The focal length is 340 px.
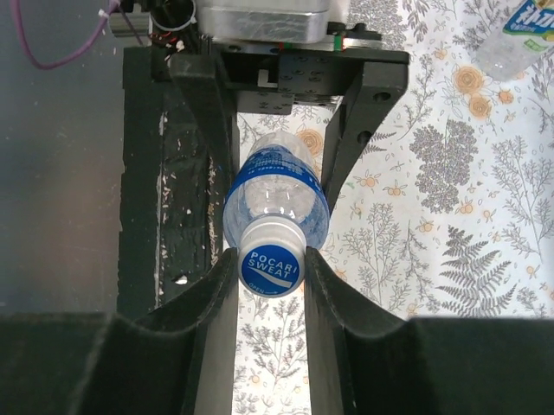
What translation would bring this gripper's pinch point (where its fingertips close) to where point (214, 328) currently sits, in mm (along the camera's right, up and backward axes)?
(-13, -7, 73)

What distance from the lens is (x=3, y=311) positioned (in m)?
0.455

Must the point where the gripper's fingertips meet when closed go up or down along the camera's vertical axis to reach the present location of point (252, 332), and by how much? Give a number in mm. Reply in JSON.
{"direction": "down", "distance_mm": 137}

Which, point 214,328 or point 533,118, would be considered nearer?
point 214,328

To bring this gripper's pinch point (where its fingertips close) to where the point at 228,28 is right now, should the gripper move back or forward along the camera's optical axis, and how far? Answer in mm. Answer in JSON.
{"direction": "back", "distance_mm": 38}

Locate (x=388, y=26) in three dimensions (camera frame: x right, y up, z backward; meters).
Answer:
(0.158, 0.263, -0.479)

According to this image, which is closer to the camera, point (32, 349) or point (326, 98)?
point (32, 349)

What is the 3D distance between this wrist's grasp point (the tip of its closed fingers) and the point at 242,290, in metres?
0.310

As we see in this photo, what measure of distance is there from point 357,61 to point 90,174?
1.433 feet

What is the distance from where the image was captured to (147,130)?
47.6cm

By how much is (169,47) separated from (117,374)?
53.1cm

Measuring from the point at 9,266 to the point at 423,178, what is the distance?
0.577 metres

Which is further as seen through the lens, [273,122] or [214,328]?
[273,122]

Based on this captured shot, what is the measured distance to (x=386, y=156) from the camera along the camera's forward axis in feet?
1.499

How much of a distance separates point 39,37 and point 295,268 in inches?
22.93

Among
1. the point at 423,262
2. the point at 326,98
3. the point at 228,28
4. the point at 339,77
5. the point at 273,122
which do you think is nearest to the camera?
the point at 228,28

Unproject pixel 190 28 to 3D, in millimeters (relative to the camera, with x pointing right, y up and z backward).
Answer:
(-122, 257, -474)

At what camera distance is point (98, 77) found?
48.9cm

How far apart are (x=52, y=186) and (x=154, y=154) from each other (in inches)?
5.97

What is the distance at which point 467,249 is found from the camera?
17.26 inches

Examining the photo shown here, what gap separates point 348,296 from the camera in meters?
0.091

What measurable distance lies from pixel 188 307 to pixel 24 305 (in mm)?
503

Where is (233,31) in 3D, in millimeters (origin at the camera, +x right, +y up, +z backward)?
(-15, 60, -113)

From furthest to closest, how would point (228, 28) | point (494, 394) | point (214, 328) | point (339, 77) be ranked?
point (339, 77) > point (228, 28) > point (214, 328) > point (494, 394)

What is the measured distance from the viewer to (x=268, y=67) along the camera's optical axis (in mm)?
165

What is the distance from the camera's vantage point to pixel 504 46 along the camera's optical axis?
408mm

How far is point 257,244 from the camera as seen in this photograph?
13.6cm
